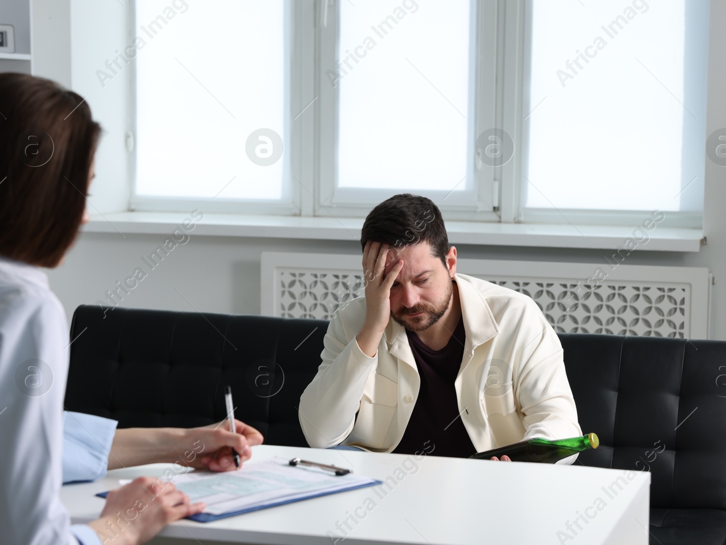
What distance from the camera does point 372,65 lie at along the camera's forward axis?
3751 mm

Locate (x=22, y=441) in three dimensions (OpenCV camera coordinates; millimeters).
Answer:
(-348, 172, 933)

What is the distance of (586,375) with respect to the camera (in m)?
2.13

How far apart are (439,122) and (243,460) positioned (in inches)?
98.2

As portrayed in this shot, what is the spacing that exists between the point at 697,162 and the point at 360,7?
1489mm

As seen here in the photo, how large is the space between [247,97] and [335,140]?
0.44m

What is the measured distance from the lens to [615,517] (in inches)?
48.6

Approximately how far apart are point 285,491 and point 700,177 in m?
2.67

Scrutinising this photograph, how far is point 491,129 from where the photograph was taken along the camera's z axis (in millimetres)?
3663

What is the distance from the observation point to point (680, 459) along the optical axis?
2048mm

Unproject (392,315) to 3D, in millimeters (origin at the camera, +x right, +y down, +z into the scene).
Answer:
(67, 96, 2026)

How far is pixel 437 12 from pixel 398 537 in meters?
2.89

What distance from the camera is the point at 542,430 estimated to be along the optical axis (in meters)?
1.78

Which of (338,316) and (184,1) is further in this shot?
(184,1)

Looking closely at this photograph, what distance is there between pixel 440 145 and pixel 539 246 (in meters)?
0.64

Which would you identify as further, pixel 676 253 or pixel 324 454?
pixel 676 253

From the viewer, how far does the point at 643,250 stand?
3344 mm

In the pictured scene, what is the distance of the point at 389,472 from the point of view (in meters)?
1.43

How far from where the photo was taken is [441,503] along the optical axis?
129 cm

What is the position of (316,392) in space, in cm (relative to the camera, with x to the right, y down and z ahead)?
(-10, 26, 196)

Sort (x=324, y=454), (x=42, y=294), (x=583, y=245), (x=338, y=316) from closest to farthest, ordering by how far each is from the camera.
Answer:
(x=42, y=294) → (x=324, y=454) → (x=338, y=316) → (x=583, y=245)

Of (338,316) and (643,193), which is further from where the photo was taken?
(643,193)

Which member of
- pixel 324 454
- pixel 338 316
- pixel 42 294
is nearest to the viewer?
pixel 42 294
